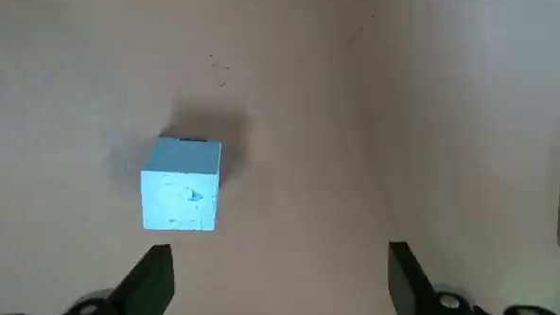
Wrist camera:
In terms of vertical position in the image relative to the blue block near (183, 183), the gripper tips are further down.
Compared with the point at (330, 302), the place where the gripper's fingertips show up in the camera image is higher.
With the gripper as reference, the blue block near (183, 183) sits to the left.
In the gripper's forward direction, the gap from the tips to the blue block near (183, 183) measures 6.0 inches.
